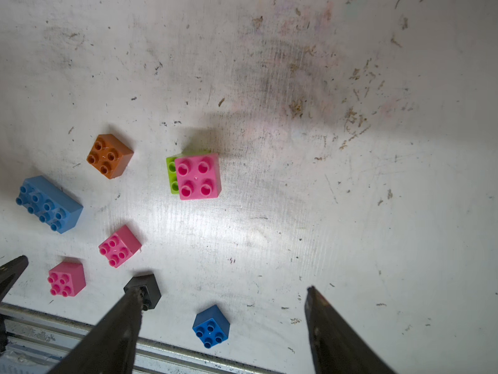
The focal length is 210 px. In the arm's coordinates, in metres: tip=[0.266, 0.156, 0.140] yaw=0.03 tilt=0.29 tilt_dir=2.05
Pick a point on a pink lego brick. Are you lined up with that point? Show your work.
Pink lego brick: pixel (197, 169)
Spot straight below the gripper: (240, 207)
Offset right in the picture ≈ -0.032 m
Offset up in the picture ≈ 0.046 m
Picture right, in the arm's axes = (cos(yaw), sin(yaw)) = (cos(0.03), sin(0.03)) = (1.000, 0.030)
Picture up, in the arm's axes = (-sin(yaw), cos(yaw)) = (-0.030, 1.000)
Move = offset right · picture right + offset up · picture up = -0.032 · (1.000, 0.030) + 0.046 · (-0.030, 1.000) = (-0.033, 0.045) m
Goal = tip + move = (0.266, 0.156) + (-0.033, 0.045) = (0.233, 0.201) m
Length of the move = √((-0.033)² + 0.045²) = 0.056 m
Lined up (within 0.02 m)? 0.056 ≥ 0.02, so no
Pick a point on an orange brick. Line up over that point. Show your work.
Orange brick: pixel (110, 155)
Spot straight below the gripper: (240, 207)
Offset right in the picture ≈ -0.133 m
Offset up in the picture ≈ 0.051 m
Picture right, in the arm's axes = (cos(yaw), sin(yaw)) = (cos(0.03), sin(0.03)) = (1.000, 0.030)
Picture up, in the arm's axes = (-sin(yaw), cos(yaw)) = (-0.030, 1.000)
Move = offset right · picture right + offset up · picture up = -0.133 · (1.000, 0.030) + 0.051 · (-0.030, 1.000) = (-0.135, 0.047) m
Goal = tip + move = (0.266, 0.156) + (-0.135, 0.047) = (0.131, 0.203) m
Length of the move = √((-0.135)² + 0.047²) = 0.143 m
Lined up before the move (within 0.02 m)? 0.143 ≥ 0.02, so no
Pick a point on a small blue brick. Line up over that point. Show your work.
Small blue brick: pixel (46, 202)
Spot straight below the gripper: (240, 207)
Offset right in the picture ≈ -0.216 m
Offset up in the picture ≈ 0.001 m
Picture right, in the arm's axes = (cos(yaw), sin(yaw)) = (cos(0.03), sin(0.03)) = (1.000, 0.030)
Picture up, in the arm's axes = (-sin(yaw), cos(yaw)) = (-0.030, 1.000)
Move = offset right · picture right + offset up · picture up = -0.216 · (1.000, 0.030) + 0.001 · (-0.030, 1.000) = (-0.216, -0.005) m
Goal = tip + move = (0.266, 0.156) + (-0.216, -0.005) = (0.050, 0.151) m
Length of the move = √((-0.216)² + (-0.005)²) = 0.216 m
Lined up before the move (within 0.02 m)? 0.216 ≥ 0.02, so no
